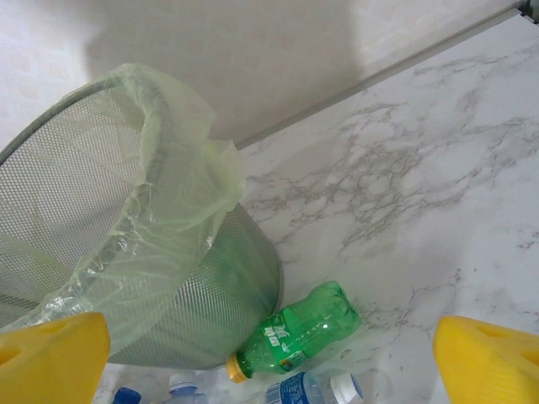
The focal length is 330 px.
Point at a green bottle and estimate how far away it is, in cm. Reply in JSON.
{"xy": [296, 332], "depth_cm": 35.0}
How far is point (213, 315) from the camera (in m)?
0.32
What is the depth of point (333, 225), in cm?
46.3
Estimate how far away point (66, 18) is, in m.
0.44
